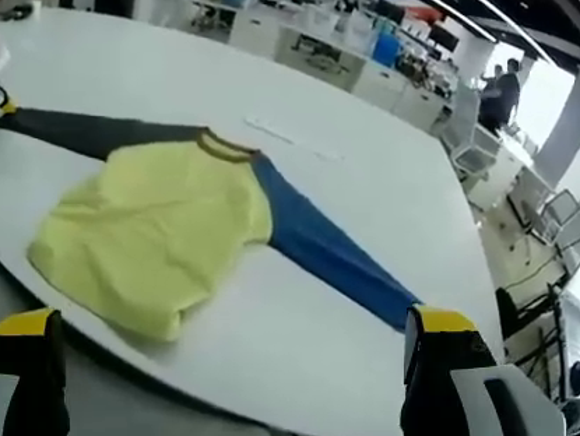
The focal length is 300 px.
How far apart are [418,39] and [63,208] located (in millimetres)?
5720

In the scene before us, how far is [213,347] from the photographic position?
314 millimetres

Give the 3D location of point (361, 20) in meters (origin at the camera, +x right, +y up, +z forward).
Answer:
(0.679, 1.608, 2.037)

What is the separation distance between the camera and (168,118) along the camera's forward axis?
577mm

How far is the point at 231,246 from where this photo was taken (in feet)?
1.319

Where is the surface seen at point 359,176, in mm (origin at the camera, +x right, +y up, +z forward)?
(169, 94, 691)

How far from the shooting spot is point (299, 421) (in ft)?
0.942

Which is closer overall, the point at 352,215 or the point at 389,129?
the point at 352,215

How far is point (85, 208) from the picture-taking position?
33.8 centimetres

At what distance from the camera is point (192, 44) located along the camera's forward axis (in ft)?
3.183

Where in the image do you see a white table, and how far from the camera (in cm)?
[350, 365], 36.0 cm

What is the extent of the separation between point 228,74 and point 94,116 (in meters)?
0.491

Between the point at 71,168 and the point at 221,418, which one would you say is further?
the point at 71,168

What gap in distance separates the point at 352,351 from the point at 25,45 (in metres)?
1.306

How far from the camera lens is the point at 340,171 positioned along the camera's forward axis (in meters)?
0.675

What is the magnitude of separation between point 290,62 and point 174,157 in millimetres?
3844

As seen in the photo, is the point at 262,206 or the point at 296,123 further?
the point at 296,123

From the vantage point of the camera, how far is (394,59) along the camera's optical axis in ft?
7.248
